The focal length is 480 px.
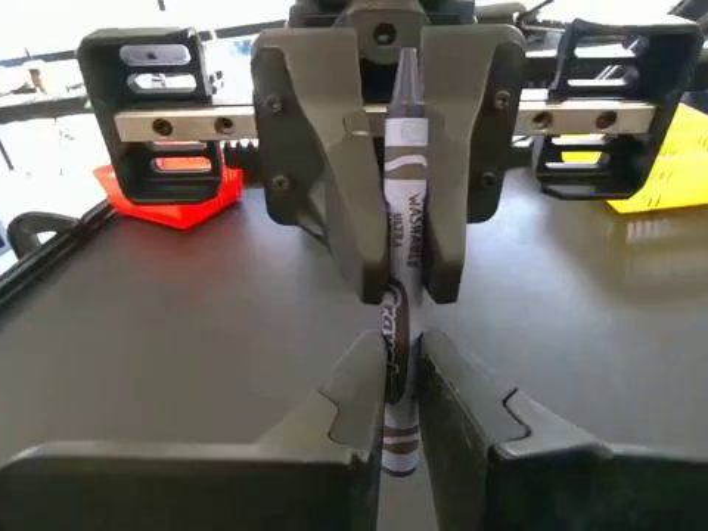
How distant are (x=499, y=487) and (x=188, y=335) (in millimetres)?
326

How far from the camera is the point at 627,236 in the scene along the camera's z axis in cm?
40.0

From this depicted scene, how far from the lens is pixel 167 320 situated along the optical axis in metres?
0.36

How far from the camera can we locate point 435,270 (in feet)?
0.32

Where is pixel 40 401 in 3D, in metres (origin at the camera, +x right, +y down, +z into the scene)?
(-0.204, 0.089, 0.299)

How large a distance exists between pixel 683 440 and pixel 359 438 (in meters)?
0.24

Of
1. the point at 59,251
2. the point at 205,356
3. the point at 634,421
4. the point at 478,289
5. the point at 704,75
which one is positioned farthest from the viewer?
the point at 704,75

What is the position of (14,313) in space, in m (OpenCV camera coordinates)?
(-0.291, 0.041, 0.392)

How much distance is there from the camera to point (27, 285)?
0.43 meters

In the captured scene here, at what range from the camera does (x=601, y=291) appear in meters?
0.34

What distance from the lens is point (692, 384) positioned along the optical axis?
264 millimetres

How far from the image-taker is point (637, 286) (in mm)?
343

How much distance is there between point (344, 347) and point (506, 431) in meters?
0.26

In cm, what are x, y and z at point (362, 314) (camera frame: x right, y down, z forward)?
(0.5, 3.6, 34.6)

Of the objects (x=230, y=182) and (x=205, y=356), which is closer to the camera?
(x=205, y=356)

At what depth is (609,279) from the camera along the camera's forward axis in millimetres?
353

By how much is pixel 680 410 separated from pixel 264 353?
9.44 inches

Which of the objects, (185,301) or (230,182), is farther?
(230,182)

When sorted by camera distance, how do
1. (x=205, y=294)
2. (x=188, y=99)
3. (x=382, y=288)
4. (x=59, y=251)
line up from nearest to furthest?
(x=382, y=288) < (x=188, y=99) < (x=205, y=294) < (x=59, y=251)

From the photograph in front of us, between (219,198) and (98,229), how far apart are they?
0.14 meters

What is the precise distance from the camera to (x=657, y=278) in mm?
349

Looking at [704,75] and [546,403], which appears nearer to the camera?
[546,403]

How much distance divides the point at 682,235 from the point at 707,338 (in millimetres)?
133
